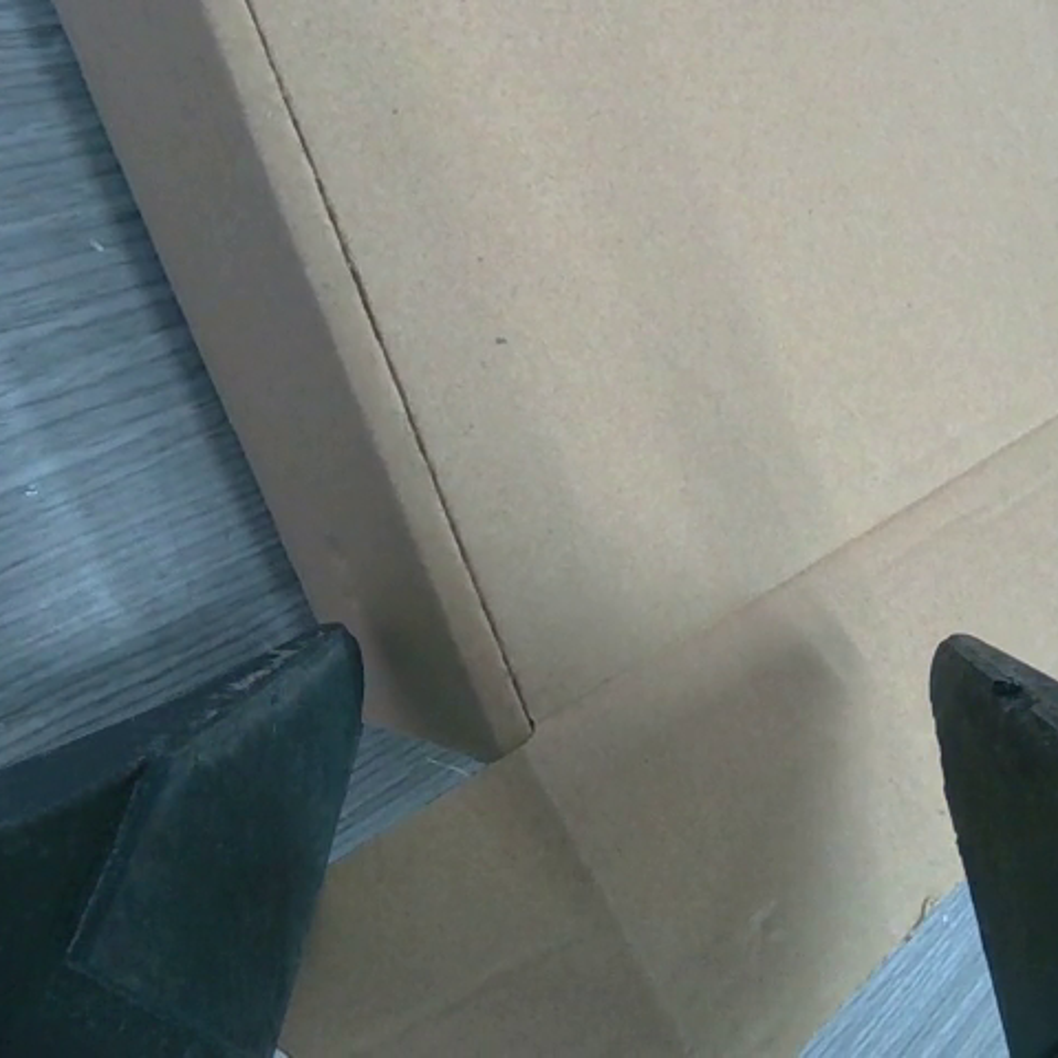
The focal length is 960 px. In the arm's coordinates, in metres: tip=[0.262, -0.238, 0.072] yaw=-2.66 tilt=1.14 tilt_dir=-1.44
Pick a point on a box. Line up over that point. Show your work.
Box: pixel (739, 375)
Where the gripper would land: (642, 648)
Error right in the picture ≈ 0.014 m
Error up in the picture ≈ 0.044 m
Picture right, in the arm's axes = (cos(yaw), sin(yaw)) = (cos(-2.66), sin(-2.66)) = (-0.886, -0.463)
Picture up, in the arm's axes = (-sin(yaw), cos(yaw)) = (0.463, -0.886)
Move = error right * picture right + error up * picture up = 0.014 * (-0.886, -0.463) + 0.044 * (0.463, -0.886) = (0.008, -0.045) m
Goal = tip + move = (0.262, -0.238) + (0.008, -0.045) = (0.270, -0.283) m
Distance to move = sqrt(0.008^2 + (-0.045)^2) = 0.046 m
Lined up to begin with (within 0.02 m)? 0.046 >= 0.02, so no
